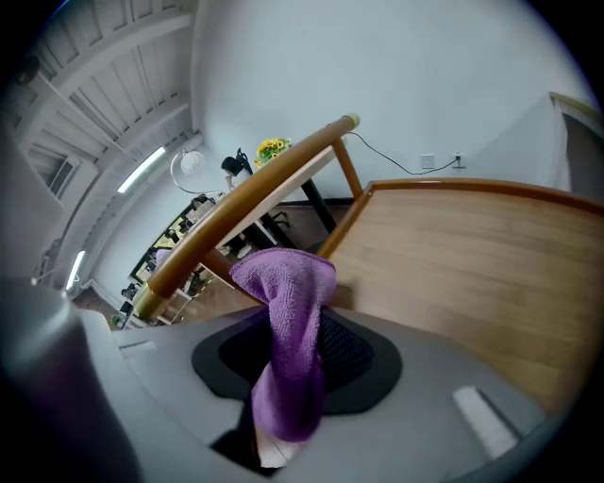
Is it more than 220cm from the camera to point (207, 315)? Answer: No.
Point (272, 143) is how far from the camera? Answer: 62cm.
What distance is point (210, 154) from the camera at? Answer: 302cm.
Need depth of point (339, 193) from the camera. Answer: 143cm.
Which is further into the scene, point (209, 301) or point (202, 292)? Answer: Point (202, 292).
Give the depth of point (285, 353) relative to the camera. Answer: 7cm.
